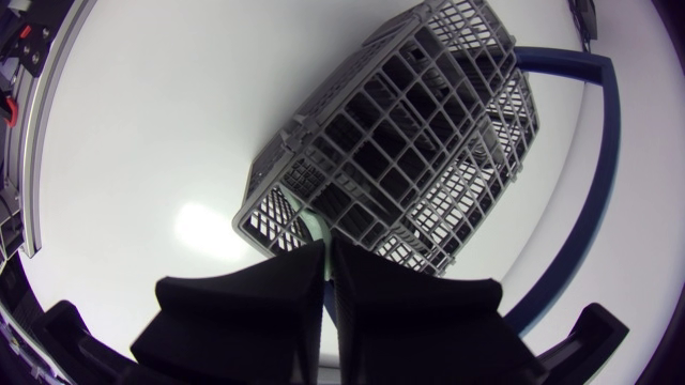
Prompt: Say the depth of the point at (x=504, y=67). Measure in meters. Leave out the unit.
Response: 0.13

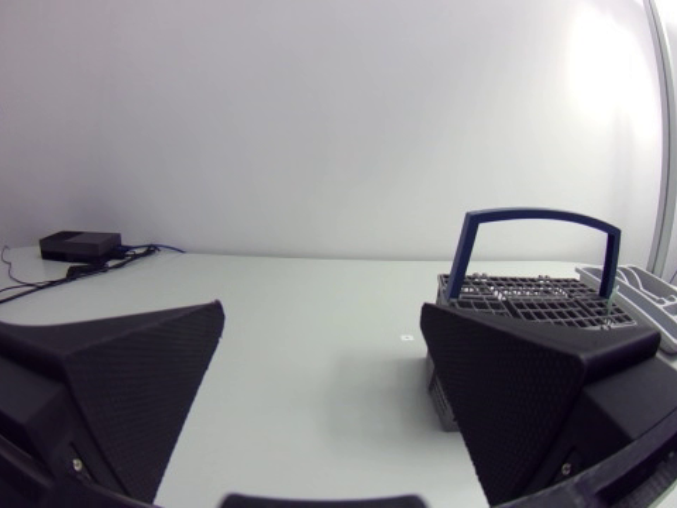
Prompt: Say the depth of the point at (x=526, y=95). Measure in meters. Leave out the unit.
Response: 0.71

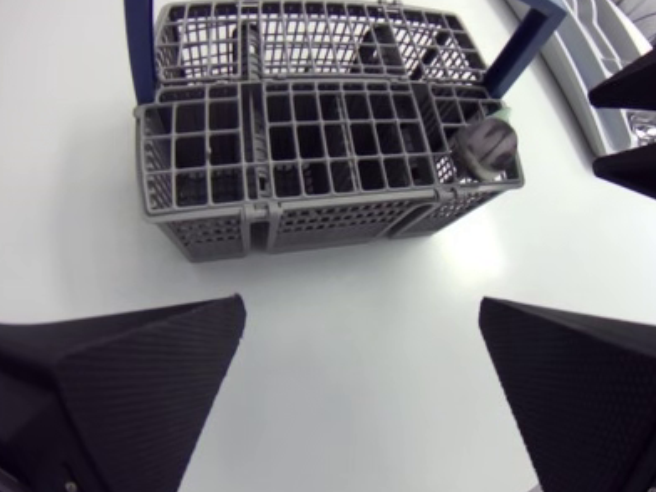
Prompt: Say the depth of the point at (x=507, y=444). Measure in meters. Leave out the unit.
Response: 0.29

